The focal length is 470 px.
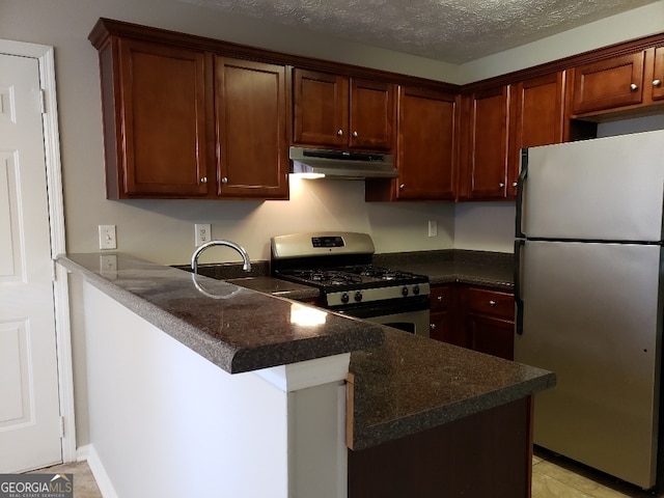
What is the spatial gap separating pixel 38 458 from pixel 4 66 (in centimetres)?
203

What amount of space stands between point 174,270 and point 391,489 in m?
1.13

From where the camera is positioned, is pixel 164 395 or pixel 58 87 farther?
pixel 58 87

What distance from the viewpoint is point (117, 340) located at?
1.95m

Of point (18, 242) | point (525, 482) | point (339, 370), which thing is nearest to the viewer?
point (339, 370)

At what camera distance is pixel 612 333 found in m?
2.29

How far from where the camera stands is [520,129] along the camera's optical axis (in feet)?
10.4

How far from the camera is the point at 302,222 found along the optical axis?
3.26 m

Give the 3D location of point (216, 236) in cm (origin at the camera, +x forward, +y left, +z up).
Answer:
(291, 72, 8)

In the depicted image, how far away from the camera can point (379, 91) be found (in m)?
3.14

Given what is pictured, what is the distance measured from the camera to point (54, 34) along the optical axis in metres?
2.42

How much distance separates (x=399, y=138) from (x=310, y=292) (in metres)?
1.34

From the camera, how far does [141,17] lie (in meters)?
2.60

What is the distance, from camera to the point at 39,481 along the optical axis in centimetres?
242

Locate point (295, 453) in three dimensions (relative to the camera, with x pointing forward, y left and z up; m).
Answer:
(0.77, 0.06, -0.33)

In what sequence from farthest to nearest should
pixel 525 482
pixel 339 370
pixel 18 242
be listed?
1. pixel 18 242
2. pixel 525 482
3. pixel 339 370

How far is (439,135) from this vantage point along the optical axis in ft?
11.4

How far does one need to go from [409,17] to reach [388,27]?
0.20 metres

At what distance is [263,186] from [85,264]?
3.51 ft

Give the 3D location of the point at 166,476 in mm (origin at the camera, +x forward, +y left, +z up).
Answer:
(1455, 511, -703)

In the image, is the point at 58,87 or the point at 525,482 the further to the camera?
the point at 58,87

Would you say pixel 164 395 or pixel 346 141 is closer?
pixel 164 395

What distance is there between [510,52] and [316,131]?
170cm
